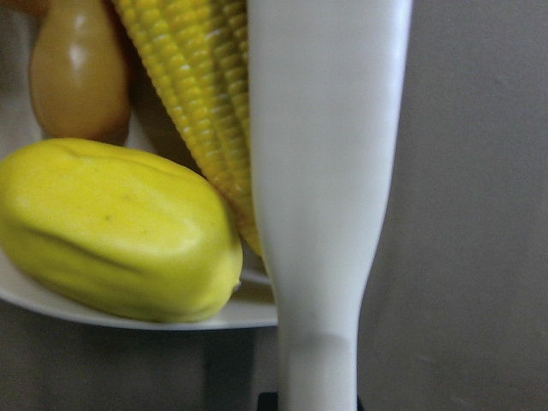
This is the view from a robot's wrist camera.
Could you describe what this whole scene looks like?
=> A white dish on the left holds several food-like items, including a smooth yellow oblong one, a bumpy yellow one and a brownish-orange rounded one. A long, smooth white piece runs down the middle of the view, partly covering the dish. The surface around it is plain and gray.
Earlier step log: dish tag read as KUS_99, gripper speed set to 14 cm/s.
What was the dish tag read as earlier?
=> The dish tag was read as KUS_99.
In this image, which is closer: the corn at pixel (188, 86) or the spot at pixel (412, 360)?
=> corn at pixel (188, 86)
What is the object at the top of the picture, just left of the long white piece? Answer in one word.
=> Corn
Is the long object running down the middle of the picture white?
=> Yes, the long object down the middle is white.
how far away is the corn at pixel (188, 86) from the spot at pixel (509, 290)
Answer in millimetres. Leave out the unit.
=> 186
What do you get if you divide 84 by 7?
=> It's 12.
